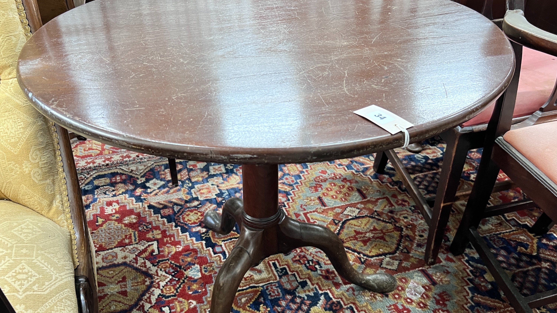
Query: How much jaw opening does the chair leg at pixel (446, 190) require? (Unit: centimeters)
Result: 5.3 centimeters or so.
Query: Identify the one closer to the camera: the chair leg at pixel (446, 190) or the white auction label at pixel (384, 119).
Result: The closer one is the white auction label.
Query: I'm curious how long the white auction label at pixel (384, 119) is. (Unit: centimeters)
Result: Roughly 10.4 centimeters at its longest.
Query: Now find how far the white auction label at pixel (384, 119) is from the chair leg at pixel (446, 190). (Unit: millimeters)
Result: They're about 696 millimeters apart.
